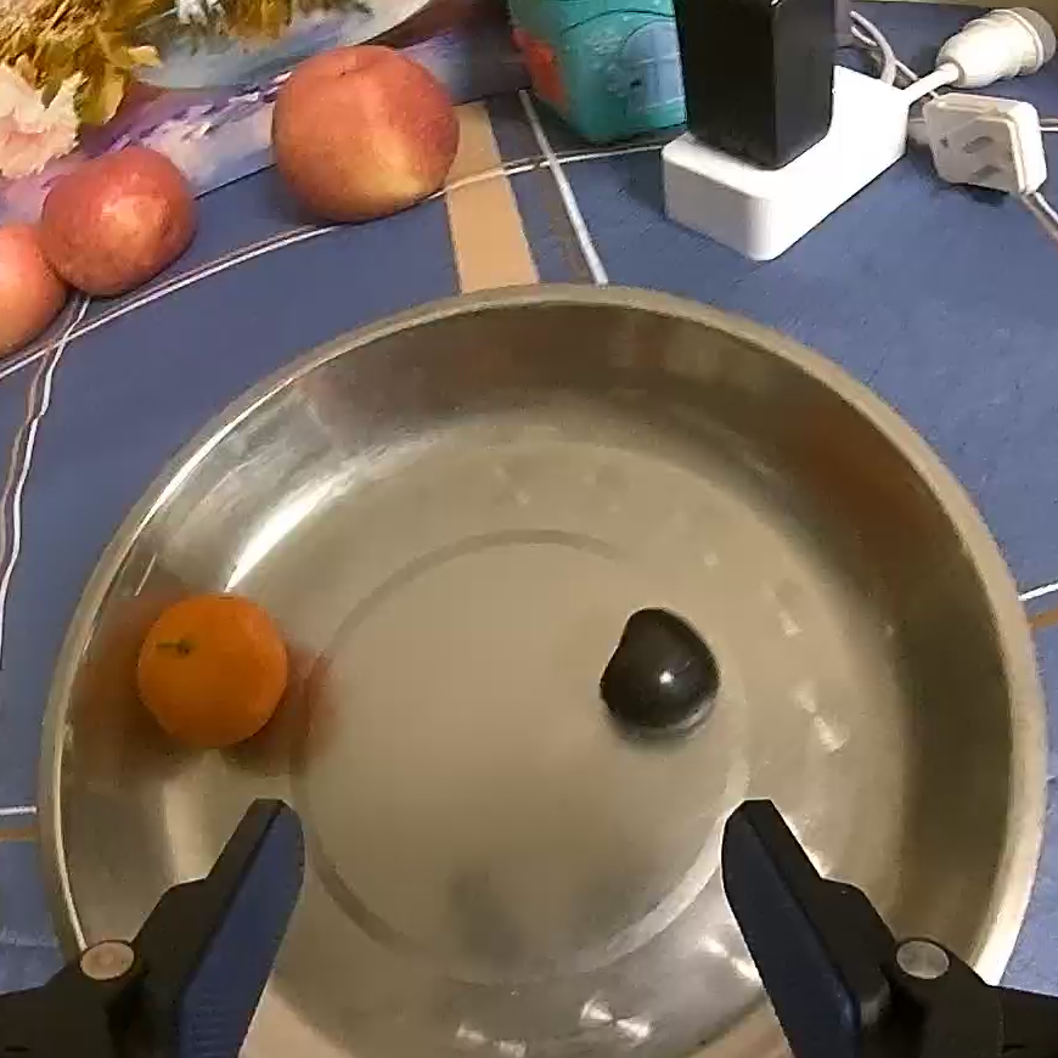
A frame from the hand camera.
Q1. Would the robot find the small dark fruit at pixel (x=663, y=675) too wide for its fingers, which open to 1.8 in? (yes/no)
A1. no

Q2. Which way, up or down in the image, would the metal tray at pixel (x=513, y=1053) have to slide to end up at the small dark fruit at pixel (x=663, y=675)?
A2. up

